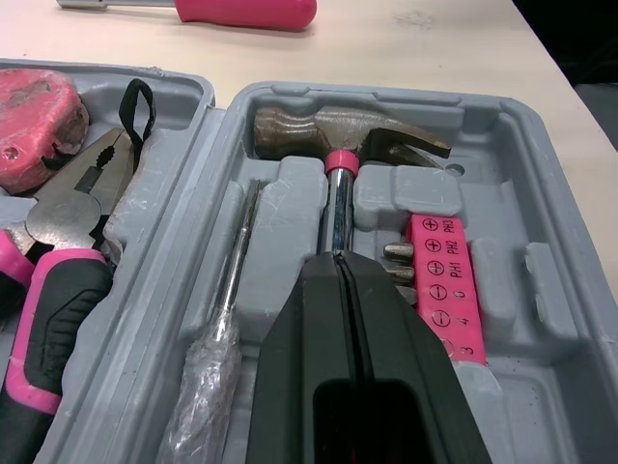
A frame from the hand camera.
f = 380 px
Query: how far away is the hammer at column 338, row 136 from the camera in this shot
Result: ~14.0 cm
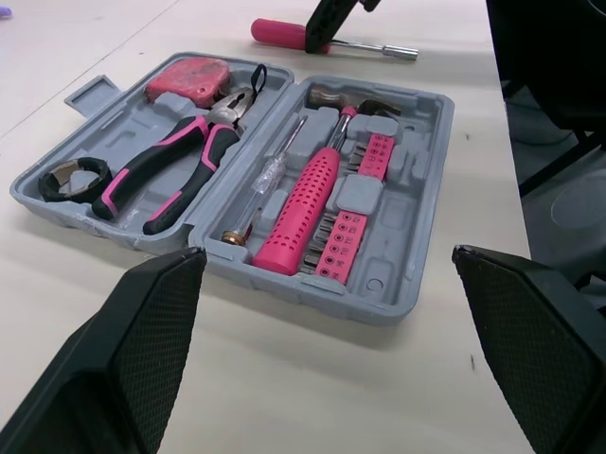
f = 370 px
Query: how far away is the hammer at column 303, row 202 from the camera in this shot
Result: ~20.9 cm
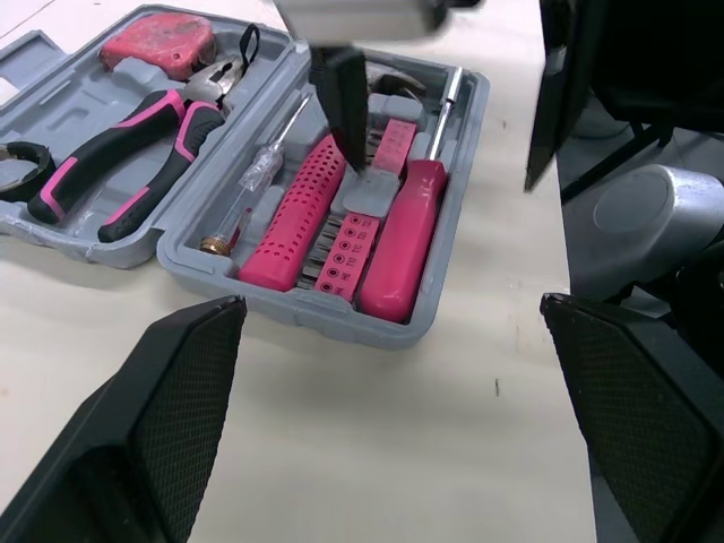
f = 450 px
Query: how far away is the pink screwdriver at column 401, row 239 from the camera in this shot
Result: ~19.5 cm
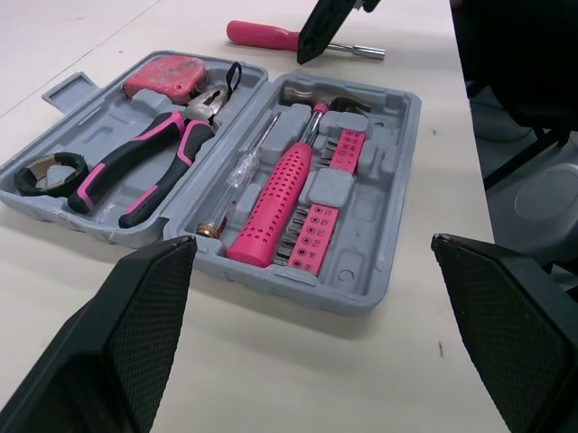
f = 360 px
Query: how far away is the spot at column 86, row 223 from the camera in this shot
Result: ~19.0 cm
